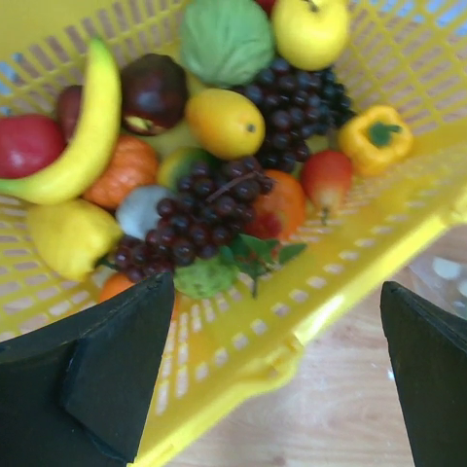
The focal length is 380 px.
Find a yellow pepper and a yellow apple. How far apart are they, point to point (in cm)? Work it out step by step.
Yellow pepper: pixel (377, 139), depth ≈ 40.6 cm
Yellow apple: pixel (309, 29), depth ≈ 37.1 cm
Difference across the image ≈ 12.5 cm
Depth difference = 40.6 − 37.1 = 3.5 cm
Distance = √(difference across the image² + depth difference²) = √(12.5² + 3.5²) = 13.0 cm
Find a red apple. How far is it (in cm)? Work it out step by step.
Position in the image: (16, 145)
Edge pixels: (16, 115), (23, 176)
Span in pixels = √((23 − 16)² + (176 − 115)²) = 61 px
True span ≈ 5.5 cm
Depth = focal length × true span / span in pixels = 380 × 5.5 / 61 = 34.3 cm
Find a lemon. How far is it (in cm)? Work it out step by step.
Position in the image: (73, 235)
Edge pixels: (43, 260), (92, 203)
Span in pixels = √((92 − 43)² + (260 − 203)²) = 75 px
True span ≈ 6.7 cm
Depth = focal length × true span / span in pixels = 380 × 6.7 / 75 = 33.9 cm
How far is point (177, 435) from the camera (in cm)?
19.8
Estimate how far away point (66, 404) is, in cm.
7.5
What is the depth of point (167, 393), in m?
0.240
